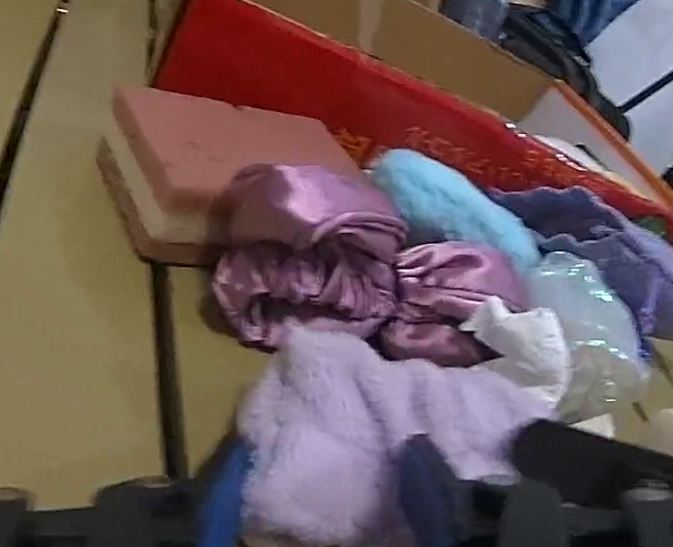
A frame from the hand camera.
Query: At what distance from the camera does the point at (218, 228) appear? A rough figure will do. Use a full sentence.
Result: Looking through the camera, the point at (218, 228) is about 22 cm away.
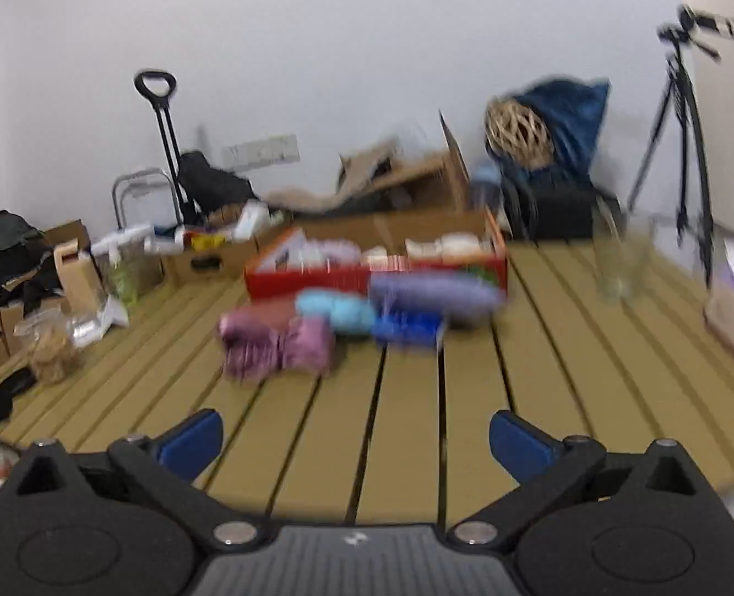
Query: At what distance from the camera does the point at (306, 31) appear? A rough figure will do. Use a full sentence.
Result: Looking through the camera, the point at (306, 31) is about 104 cm away.
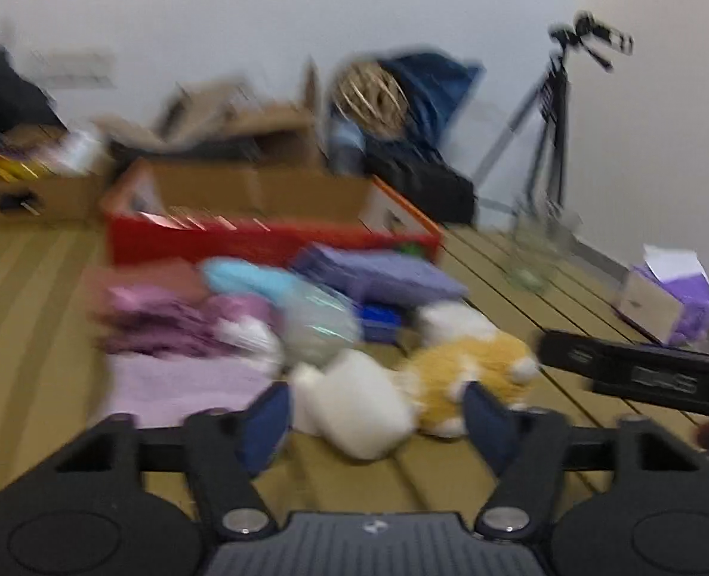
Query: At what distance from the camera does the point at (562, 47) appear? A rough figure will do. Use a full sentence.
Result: Looking through the camera, the point at (562, 47) is about 97 cm away.
